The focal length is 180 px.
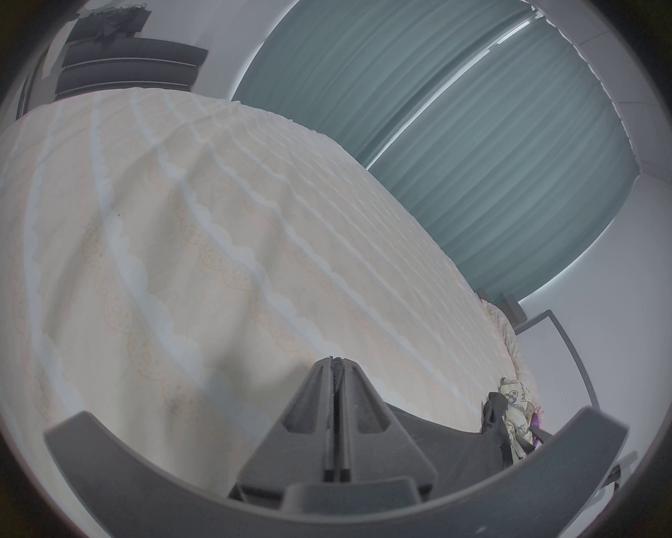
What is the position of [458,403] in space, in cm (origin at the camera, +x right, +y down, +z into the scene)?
(19.7, 21.4, 21.3)

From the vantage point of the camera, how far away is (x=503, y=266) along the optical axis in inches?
46.97

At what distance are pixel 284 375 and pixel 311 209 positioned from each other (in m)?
0.222

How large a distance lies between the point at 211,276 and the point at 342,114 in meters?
1.518

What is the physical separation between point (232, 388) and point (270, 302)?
0.068 metres

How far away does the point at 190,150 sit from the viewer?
16.4 cm

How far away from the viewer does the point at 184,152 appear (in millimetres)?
156

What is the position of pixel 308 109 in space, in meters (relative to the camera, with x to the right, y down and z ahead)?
(-0.210, -1.253, 1.140)

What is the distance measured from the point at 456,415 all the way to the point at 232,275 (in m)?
0.340

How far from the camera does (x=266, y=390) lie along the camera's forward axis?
3.82 inches

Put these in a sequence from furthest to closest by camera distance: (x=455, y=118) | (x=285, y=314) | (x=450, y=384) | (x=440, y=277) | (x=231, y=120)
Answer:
(x=455, y=118) → (x=440, y=277) → (x=231, y=120) → (x=450, y=384) → (x=285, y=314)

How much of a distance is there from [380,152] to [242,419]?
4.814 ft

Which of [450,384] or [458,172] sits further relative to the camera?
[458,172]

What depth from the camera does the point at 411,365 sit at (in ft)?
0.649

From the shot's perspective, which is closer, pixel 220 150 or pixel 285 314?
pixel 285 314

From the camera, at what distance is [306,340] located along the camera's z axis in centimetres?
13.6

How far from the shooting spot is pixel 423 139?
1.014 m

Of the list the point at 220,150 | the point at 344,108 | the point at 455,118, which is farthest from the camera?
the point at 344,108

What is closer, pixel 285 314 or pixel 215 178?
pixel 285 314

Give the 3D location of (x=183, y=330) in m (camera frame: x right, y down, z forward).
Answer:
(-0.089, 0.036, 0.084)

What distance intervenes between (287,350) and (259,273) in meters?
0.064

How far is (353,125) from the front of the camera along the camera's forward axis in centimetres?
111.7

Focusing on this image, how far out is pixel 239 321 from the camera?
11.0cm
